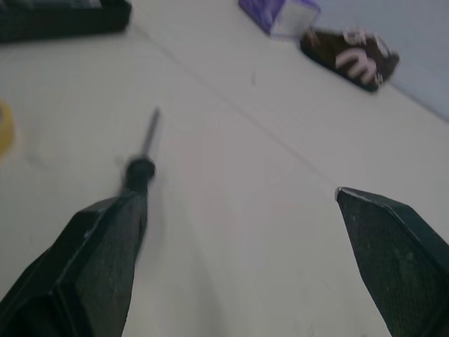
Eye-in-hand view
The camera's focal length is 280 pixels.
Q: Would swinging the camera right bring the brown shoe closer to the middle of the image?
A: Yes.
Q: Relative to the brown shoe, is the camera's pointing error a rightward one?
A: No.
